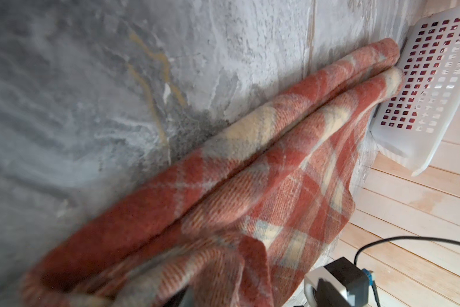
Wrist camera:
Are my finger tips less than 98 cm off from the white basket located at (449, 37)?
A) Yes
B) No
A) Yes

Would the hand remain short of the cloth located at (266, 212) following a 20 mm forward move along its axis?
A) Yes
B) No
A) Yes

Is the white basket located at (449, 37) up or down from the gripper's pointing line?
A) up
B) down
A) up

